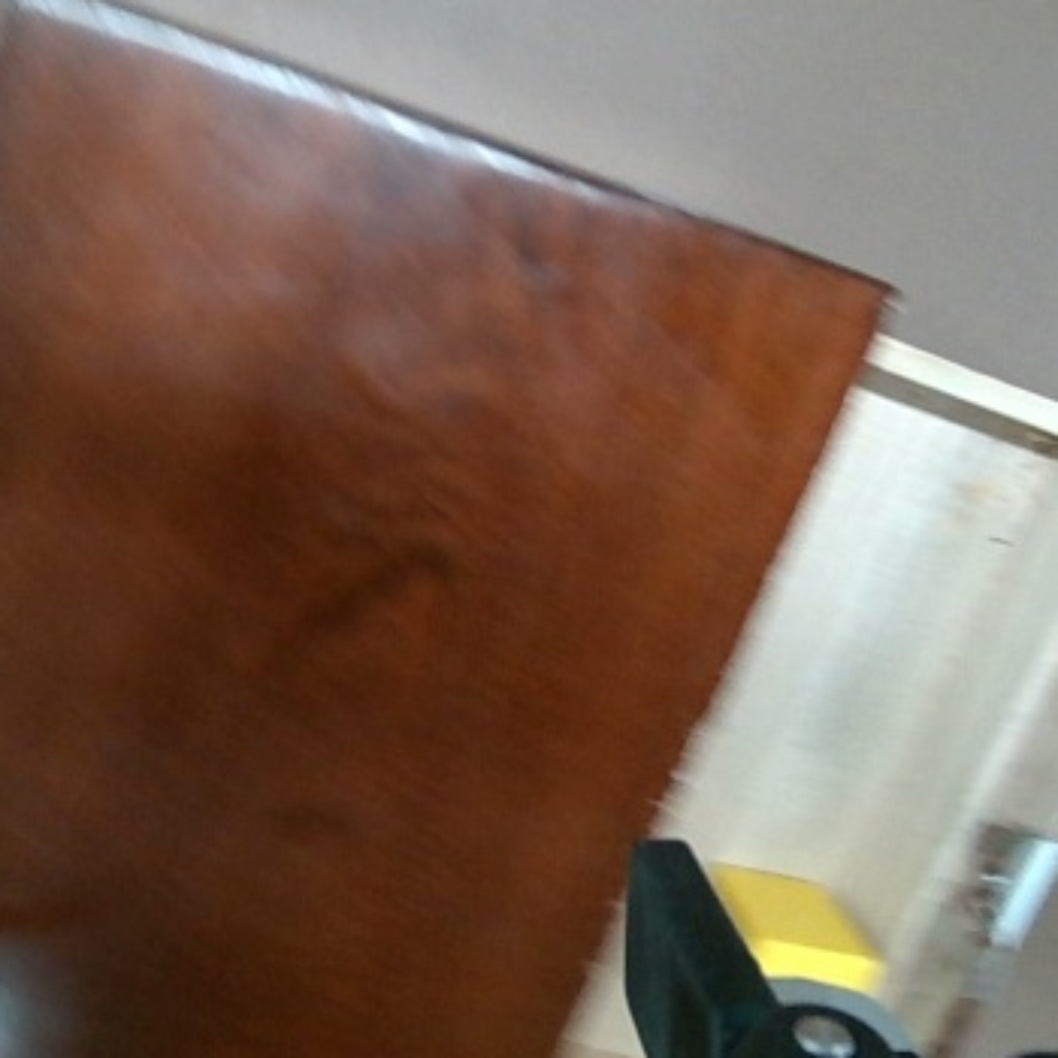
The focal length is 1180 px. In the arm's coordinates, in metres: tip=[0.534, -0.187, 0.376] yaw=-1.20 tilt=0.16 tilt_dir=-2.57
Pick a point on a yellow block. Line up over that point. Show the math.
Yellow block: at (793, 923)
Going straight down, the gripper lands at: (299, 493)
Error right in the picture: about 0.179 m
Error up in the picture: about -0.193 m
Picture right, in the arm's axes = (cos(yaw), sin(yaw)) = (cos(-1.20), sin(-1.20)) = (0.362, -0.932)
Picture up, in the arm's axes = (-sin(yaw), cos(yaw)) = (0.932, 0.362)
Move = error right * picture right + error up * picture up = 0.179 * (0.362, -0.932) + (-0.193) * (0.932, 0.362) = (-0.115, -0.237) m
New position = tip + move = (0.534, -0.187) + (-0.115, -0.237) = (0.419, -0.424) m
Length of the move = sqrt((-0.115)^2 + (-0.237)^2) = 0.263 m
Already lined up (within 0.02 m)? 0.263 >= 0.02, so no
